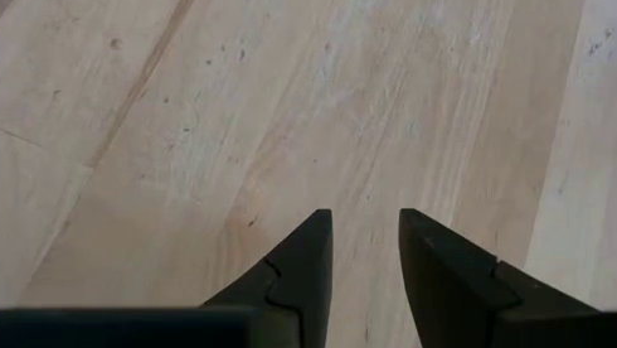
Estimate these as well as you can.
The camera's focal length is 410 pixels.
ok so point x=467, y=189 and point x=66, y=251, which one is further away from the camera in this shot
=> point x=467, y=189
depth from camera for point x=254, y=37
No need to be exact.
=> 160 mm
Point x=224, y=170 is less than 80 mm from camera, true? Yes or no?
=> no
